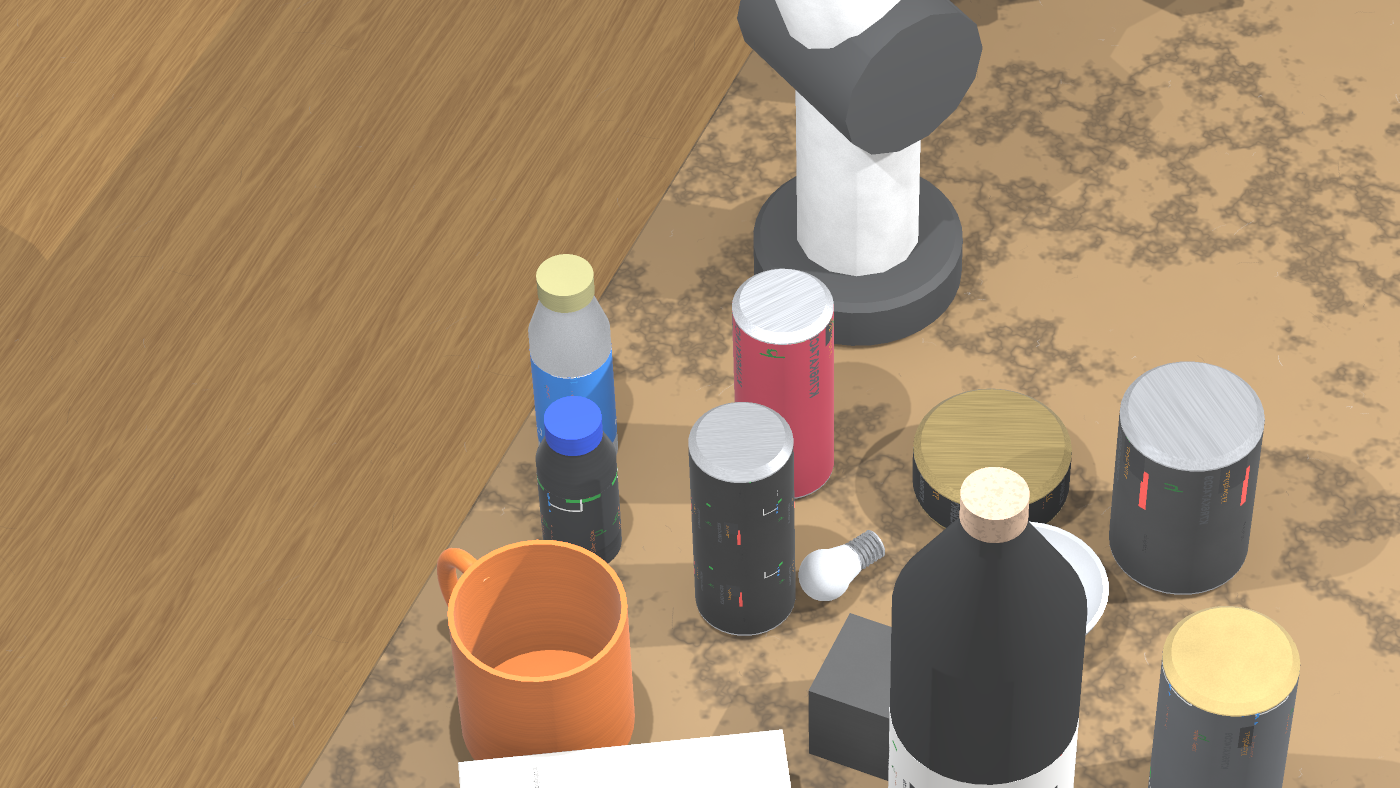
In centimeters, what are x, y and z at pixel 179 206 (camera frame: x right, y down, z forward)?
(-42.5, -15.3, 305.6)

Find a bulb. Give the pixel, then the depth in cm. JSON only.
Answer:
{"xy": [838, 566], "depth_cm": 196.8}

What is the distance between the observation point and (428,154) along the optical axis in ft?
10.131

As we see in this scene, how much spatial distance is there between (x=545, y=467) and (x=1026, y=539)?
0.385 metres

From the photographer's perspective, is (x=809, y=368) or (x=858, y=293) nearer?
(x=809, y=368)

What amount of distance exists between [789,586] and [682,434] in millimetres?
144

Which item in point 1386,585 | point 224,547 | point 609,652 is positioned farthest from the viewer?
point 224,547

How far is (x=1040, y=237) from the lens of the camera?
215.5 centimetres

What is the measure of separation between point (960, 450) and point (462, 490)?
0.904 m

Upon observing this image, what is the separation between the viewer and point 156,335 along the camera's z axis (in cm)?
296.3

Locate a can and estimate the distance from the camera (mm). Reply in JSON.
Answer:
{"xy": [1224, 702], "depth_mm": 1783}

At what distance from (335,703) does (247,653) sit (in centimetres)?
8.2

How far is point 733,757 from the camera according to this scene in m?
1.874

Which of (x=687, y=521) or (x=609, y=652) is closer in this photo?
(x=609, y=652)

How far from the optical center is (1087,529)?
201.2 centimetres

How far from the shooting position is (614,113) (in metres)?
3.114

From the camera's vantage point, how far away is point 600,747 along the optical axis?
1899mm

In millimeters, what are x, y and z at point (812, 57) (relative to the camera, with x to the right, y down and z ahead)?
(59, -176, 1963)

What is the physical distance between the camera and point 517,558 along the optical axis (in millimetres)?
1902
